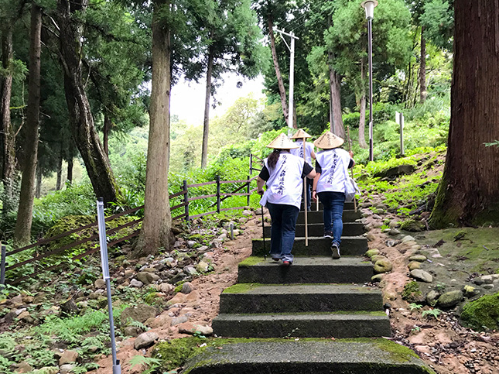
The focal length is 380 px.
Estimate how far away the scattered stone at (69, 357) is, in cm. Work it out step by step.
Endpoints: (59, 357), (77, 357)
Real span: about 18.5 cm
Span in the image = 77 - 59 = 18 px
Distance = focal length * real span / span in the image = 380 * 18.5 / 18 = 390.6 cm
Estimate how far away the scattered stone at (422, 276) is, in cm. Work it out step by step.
Endpoints: (409, 272), (432, 278)
Real span: about 30.1 cm
Span in the image = sqrt((432 - 409)^2 + (278 - 272)^2) = 24 px
Distance = focal length * real span / span in the image = 380 * 30.1 / 24 = 476.6 cm
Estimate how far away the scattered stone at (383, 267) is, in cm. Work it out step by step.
Endpoints: (373, 266), (392, 266)
Real span: about 25.8 cm
Span in the image = 392 - 373 = 19 px
Distance = focal length * real span / span in the image = 380 * 25.8 / 19 = 516.0 cm
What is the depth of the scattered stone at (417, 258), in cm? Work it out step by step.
Endpoints: (408, 258), (427, 258)
Real span: about 25.7 cm
Span in the image = 427 - 408 = 19 px
Distance = focal length * real span / span in the image = 380 * 25.7 / 19 = 514.0 cm
